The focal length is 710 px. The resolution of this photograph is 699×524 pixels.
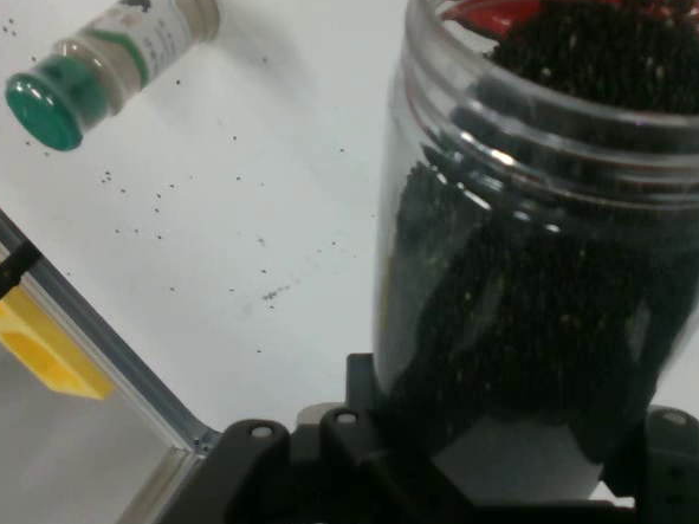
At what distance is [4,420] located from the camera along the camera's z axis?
1.477m

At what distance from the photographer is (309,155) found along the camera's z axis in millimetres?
395

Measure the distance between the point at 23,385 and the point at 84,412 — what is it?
22.0 cm

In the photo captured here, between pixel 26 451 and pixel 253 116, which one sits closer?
pixel 253 116

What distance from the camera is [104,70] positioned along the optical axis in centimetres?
30.7

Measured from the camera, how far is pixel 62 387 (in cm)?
105.7

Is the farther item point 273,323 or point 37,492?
point 37,492

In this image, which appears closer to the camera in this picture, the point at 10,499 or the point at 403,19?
the point at 403,19

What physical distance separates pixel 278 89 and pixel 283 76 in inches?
0.40

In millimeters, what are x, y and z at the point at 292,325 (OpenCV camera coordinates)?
(-43, 49, 543)

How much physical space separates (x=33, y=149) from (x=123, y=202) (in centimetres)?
8.1

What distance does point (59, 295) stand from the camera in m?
0.900

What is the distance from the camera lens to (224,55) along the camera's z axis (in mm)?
373

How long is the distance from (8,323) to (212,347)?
45.3 cm

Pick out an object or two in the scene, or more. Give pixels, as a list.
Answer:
- jar [551,246]

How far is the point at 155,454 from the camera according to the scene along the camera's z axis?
111.4 cm

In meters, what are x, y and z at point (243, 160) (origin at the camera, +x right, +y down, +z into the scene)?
(-0.064, -0.061, 0.427)

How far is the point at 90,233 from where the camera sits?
60.1 centimetres
